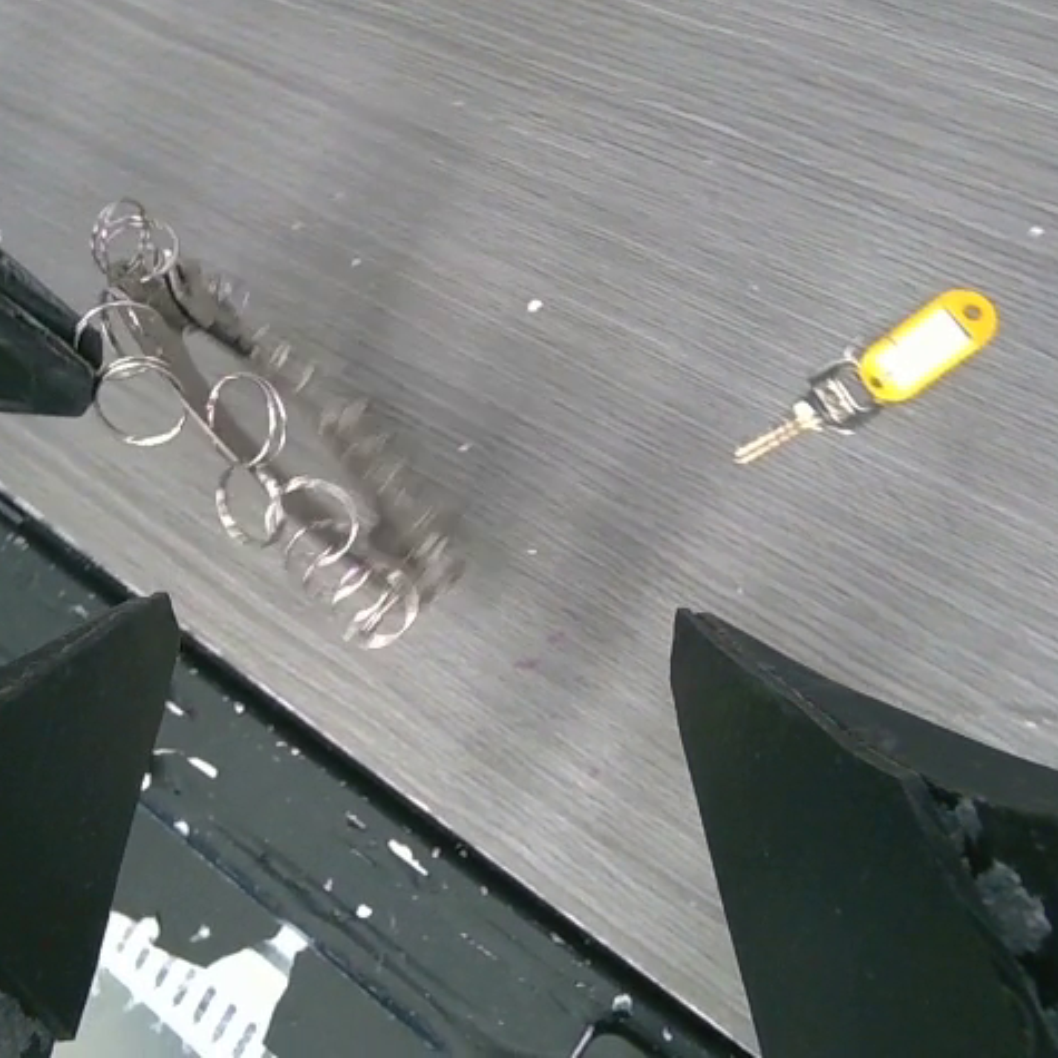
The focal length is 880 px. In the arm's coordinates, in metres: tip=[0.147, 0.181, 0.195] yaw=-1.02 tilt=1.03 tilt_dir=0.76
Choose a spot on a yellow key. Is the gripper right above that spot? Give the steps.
Yellow key: at (956, 324)
Where the gripper would land: (584, 631)
Error right in the picture: about 0.128 m
Error up in the picture: about 0.103 m
Picture right, in the arm's axes = (cos(yaw), sin(yaw)) = (cos(-1.02), sin(-1.02)) = (0.523, -0.852)
Picture up, in the arm's axes = (-sin(yaw), cos(yaw)) = (0.852, 0.523)
Move = error right * picture right + error up * picture up = 0.128 * (0.523, -0.852) + 0.103 * (0.852, 0.523) = (0.155, -0.055) m
Goal = tip + move = (0.147, 0.181) + (0.155, -0.055) = (0.302, 0.126) m
Length of the move = sqrt(0.155^2 + (-0.055)^2) = 0.164 m
Lined up (within 0.02 m)? 0.164 >= 0.02, so no
